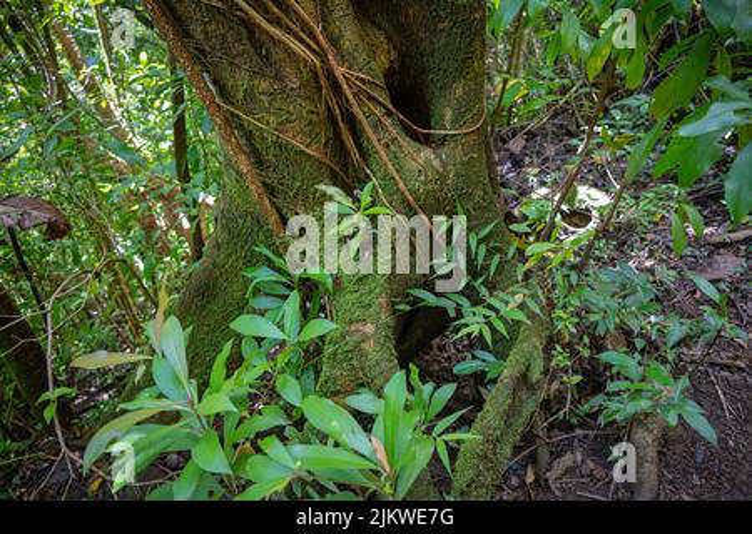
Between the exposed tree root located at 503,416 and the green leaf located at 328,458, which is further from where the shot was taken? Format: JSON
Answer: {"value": "exposed tree root"}
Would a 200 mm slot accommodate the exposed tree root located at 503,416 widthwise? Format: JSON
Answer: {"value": true}
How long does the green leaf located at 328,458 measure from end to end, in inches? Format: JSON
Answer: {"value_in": 5.4}
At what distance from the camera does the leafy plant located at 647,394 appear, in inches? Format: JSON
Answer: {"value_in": 67.3}
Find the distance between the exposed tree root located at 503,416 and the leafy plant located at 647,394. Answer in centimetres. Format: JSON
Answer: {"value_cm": 30.8}
